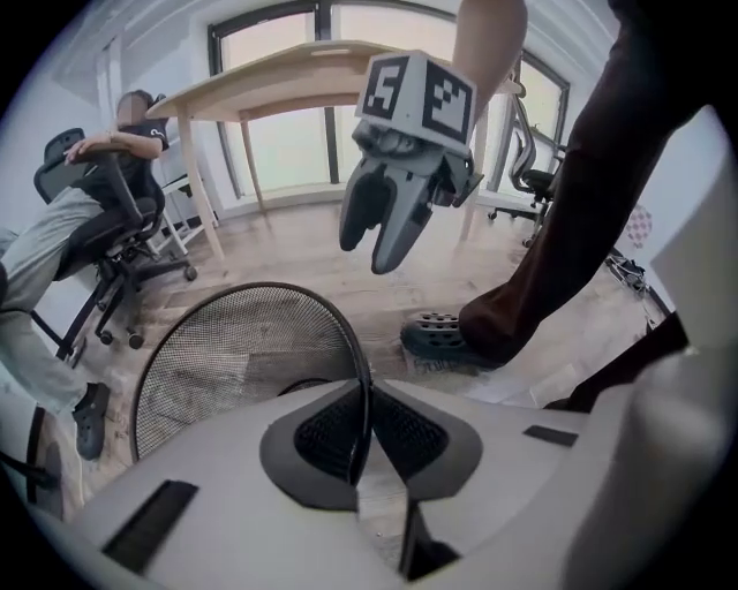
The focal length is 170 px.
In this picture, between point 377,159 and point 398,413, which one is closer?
point 398,413

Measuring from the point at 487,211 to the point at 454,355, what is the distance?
146.5 cm

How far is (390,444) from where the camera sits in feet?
0.257

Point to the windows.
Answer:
[281,150]

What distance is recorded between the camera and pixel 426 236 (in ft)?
2.714

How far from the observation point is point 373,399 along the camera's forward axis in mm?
98

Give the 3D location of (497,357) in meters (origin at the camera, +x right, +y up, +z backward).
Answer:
(0.275, -0.131, -0.299)

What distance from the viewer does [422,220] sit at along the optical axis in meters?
0.143

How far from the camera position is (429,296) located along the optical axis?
540 millimetres

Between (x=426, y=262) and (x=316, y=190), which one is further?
(x=316, y=190)

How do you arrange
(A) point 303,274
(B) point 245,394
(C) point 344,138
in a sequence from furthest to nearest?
(C) point 344,138 > (A) point 303,274 > (B) point 245,394

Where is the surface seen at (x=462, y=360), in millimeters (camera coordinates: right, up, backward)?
(228, -152, -361)

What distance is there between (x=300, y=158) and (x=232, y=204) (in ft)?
2.377

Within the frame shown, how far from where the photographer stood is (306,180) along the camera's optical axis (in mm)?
1366

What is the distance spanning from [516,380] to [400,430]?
480 millimetres

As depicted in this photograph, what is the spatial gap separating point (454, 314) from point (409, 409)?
493mm

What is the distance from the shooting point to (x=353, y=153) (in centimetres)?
124.9

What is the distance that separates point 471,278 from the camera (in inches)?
23.94
